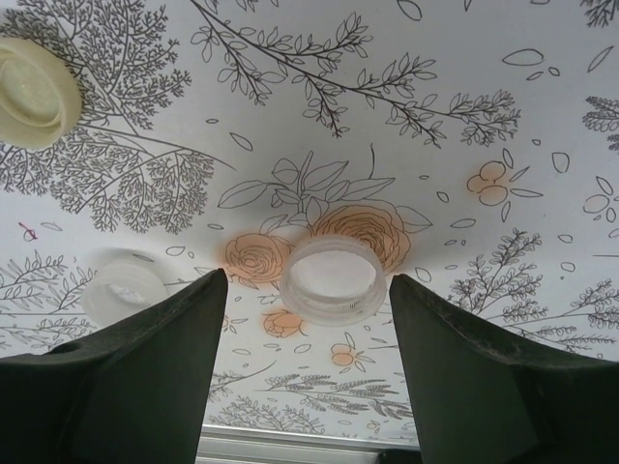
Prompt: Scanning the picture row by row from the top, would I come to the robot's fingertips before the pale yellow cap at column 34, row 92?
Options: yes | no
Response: no

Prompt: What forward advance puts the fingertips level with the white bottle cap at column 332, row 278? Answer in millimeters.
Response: 6 mm

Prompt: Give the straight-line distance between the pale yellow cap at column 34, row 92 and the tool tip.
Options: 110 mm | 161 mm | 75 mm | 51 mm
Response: 110 mm

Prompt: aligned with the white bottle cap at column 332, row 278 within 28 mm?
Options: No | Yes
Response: Yes

